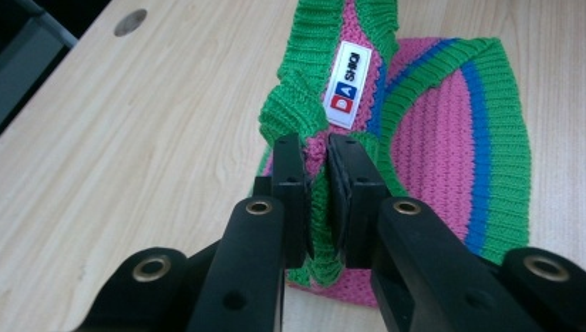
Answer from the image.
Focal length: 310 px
Checking: how far is the surface at (64, 133) from my camera right now?
30.5 cm.
If I drew a straight line from the surface at (461, 208) to the surface at (64, 133), how long would it be?
35.1 cm.
From where this photo was taken, how far away is the surface at (393, 235)?
6.6 cm.
Please tell me whether the surface at (141, 268) or the surface at (474, 218) is farther from the camera.
The surface at (474, 218).
